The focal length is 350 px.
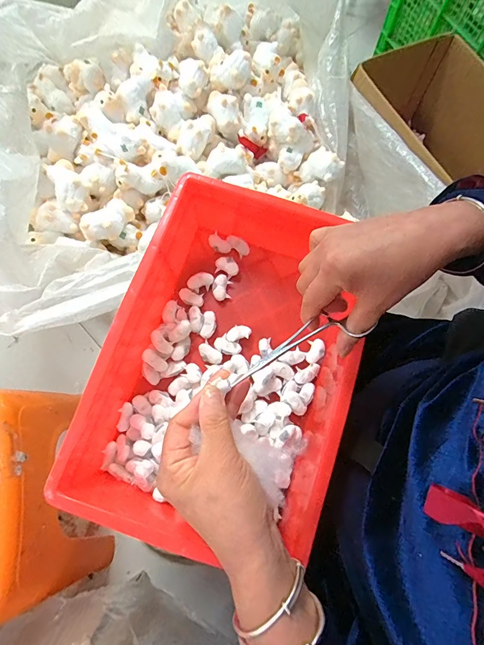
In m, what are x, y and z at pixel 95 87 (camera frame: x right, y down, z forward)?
(-0.360, -0.578, 0.857)

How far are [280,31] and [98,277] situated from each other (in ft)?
2.97

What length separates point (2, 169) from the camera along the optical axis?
645mm

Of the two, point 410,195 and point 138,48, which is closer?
point 410,195

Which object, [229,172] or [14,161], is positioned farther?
[229,172]

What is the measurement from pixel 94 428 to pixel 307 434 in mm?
243

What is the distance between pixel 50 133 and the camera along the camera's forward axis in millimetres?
797

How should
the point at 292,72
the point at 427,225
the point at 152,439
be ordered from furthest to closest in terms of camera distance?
1. the point at 292,72
2. the point at 152,439
3. the point at 427,225

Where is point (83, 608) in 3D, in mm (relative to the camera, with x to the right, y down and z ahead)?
(-237, 428, 522)

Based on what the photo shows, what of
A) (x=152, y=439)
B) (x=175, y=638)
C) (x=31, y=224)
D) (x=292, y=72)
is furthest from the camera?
(x=292, y=72)

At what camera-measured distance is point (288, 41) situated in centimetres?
101.6

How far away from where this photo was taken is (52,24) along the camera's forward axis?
74.0 cm

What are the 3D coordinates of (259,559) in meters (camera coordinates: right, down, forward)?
(0.012, 0.162, 0.238)

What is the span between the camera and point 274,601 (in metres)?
0.24

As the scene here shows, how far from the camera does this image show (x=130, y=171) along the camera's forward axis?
0.79 m

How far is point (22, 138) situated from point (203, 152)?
1.347 feet

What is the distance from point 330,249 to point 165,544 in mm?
291

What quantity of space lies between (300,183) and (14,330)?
0.73 m

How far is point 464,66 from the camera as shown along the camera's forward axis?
31.93 inches

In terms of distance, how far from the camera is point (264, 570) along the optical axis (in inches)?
9.40

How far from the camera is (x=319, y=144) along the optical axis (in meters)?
0.91

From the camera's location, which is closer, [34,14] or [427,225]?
[427,225]

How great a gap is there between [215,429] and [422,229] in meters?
0.22
